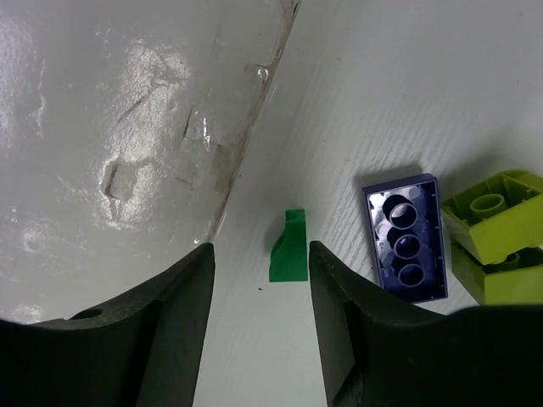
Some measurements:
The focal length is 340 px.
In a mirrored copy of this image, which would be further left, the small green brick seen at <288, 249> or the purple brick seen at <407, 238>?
The purple brick
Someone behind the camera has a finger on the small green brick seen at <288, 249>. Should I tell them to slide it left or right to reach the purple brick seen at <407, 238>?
Right
